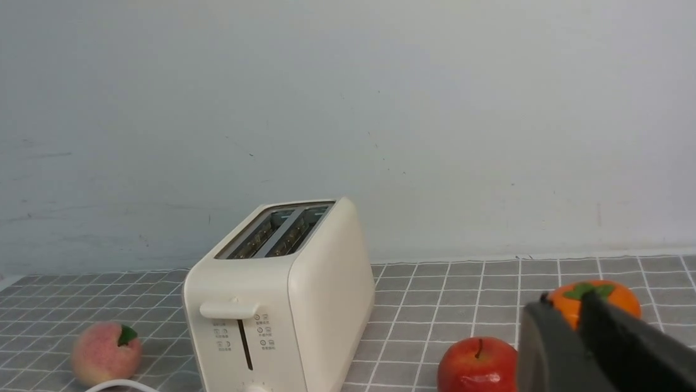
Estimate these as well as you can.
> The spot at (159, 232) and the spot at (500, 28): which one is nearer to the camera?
The spot at (500, 28) sits closer.
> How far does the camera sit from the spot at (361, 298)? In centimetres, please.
It's 65.5 cm away.
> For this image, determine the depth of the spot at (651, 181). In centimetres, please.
The spot at (651, 181) sits about 70.8 cm away.
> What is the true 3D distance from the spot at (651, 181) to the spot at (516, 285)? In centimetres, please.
About 20.7 cm, straight-line.
